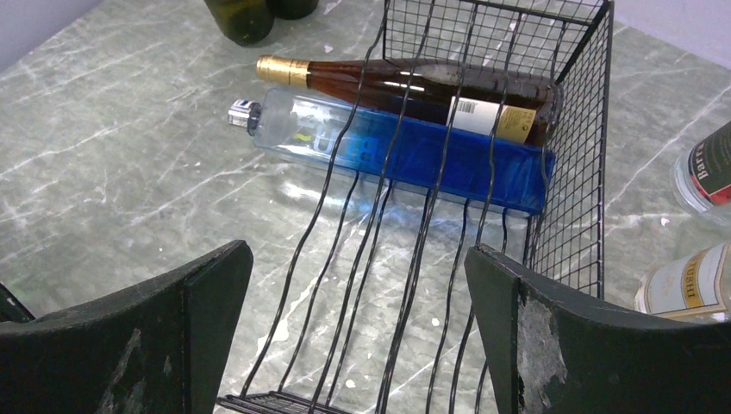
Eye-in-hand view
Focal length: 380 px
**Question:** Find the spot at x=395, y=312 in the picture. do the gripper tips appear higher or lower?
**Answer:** The gripper tips are higher in the picture.

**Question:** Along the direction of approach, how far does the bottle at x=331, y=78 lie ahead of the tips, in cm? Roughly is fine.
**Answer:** 28 centimeters in the pointing direction.

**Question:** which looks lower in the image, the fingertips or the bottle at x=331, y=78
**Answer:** In the image, the fingertips appear lower than the bottle at x=331, y=78.

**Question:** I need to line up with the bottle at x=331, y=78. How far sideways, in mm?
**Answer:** Looks like 39 millimeters left.

